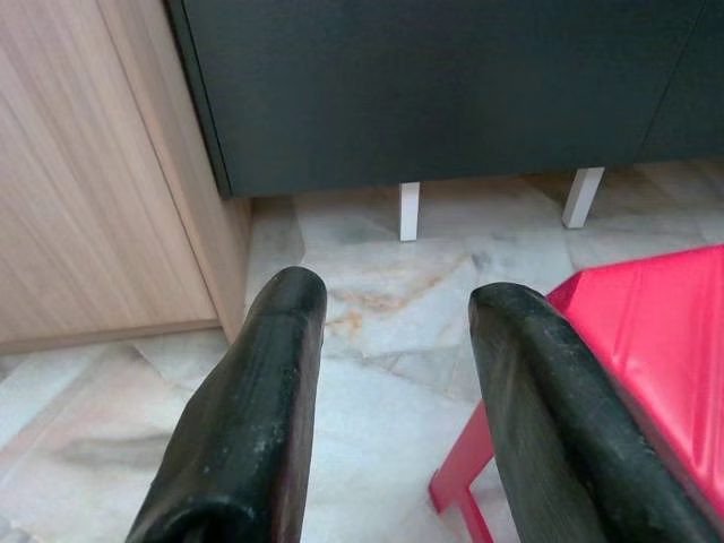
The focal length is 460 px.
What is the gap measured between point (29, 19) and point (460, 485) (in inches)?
27.01

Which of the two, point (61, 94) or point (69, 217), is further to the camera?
point (69, 217)

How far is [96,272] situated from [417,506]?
58.4cm

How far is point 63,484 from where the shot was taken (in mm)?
684

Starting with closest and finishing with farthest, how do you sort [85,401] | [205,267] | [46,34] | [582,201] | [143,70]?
[46,34] → [143,70] → [205,267] → [85,401] → [582,201]

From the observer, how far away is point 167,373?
818 millimetres

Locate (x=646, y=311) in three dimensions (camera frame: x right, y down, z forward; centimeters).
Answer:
(20.3, 2.8, 32.4)

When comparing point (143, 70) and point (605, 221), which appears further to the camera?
point (605, 221)

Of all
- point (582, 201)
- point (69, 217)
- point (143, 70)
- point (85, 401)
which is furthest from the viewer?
point (582, 201)

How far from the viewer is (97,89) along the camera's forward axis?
50.8cm

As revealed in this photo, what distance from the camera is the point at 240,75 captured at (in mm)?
680

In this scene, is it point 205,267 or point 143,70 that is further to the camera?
point 205,267

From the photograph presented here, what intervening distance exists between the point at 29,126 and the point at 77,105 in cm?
6.4

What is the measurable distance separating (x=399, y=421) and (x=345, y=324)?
0.740 feet

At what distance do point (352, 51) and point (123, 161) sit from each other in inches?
14.00

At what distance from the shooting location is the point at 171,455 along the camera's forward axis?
0.060 meters

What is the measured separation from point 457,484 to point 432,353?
0.301 meters

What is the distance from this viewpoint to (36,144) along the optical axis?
0.542m

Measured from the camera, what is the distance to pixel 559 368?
0.066 m

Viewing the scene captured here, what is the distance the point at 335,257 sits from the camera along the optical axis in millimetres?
1037

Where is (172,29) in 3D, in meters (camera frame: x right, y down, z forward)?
(-0.262, -0.336, 0.636)

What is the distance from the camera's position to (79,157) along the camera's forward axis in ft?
1.835

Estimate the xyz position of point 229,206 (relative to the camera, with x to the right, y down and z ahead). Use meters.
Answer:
(-0.251, -0.123, 0.872)
